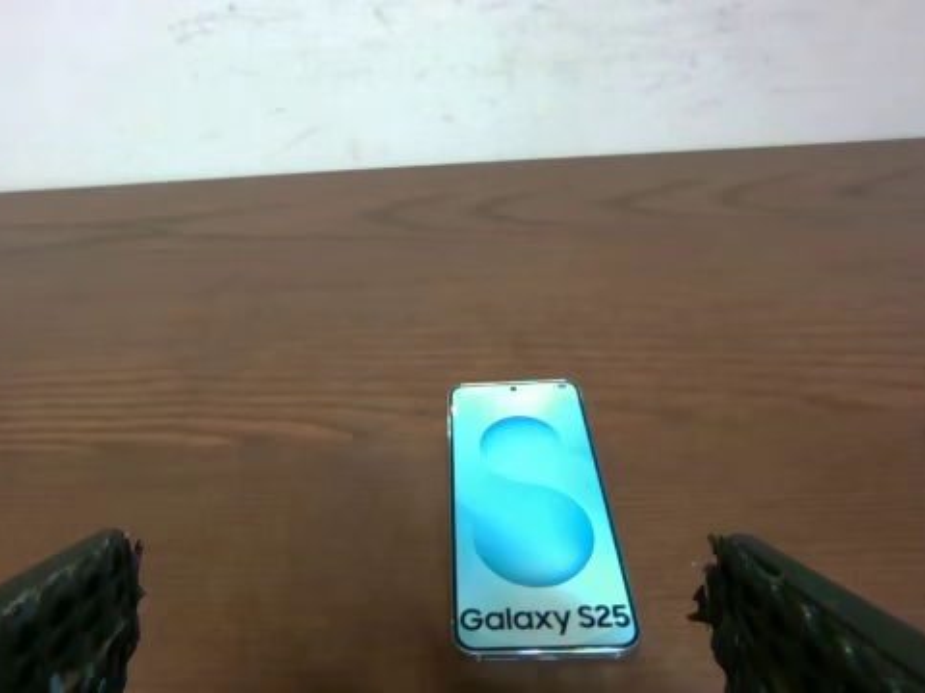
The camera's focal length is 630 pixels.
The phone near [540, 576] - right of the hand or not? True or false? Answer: True
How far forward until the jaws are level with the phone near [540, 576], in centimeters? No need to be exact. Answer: 11 cm
